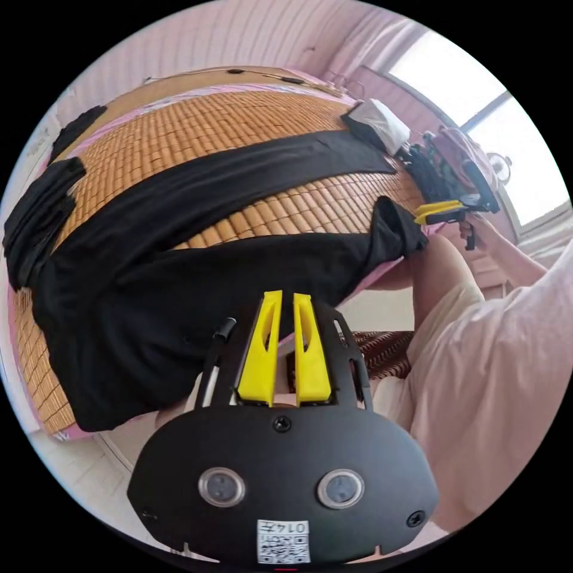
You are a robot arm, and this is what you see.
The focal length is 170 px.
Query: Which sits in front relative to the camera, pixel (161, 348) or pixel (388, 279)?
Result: pixel (161, 348)
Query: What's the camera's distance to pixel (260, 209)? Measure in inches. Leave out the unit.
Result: 10.3
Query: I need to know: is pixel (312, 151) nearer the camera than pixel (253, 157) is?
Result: no
